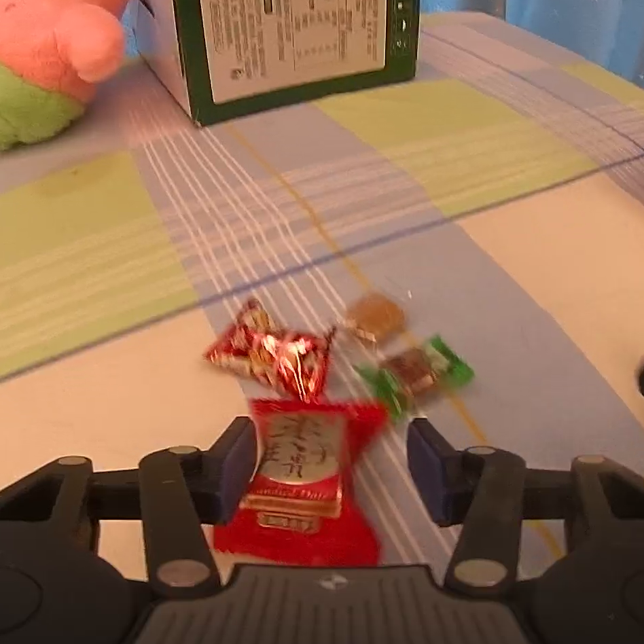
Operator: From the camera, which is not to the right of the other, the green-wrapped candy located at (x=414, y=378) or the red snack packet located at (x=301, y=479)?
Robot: the red snack packet
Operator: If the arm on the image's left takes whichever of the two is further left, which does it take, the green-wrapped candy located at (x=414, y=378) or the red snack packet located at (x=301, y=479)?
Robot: the red snack packet
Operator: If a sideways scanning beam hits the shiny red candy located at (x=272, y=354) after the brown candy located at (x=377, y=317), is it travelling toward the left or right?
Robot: left
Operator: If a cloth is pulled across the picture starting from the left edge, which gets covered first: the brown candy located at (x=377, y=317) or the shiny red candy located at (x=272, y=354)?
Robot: the shiny red candy
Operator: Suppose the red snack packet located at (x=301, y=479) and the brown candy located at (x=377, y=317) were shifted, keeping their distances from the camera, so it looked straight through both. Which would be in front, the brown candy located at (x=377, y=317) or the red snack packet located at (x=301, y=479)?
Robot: the red snack packet
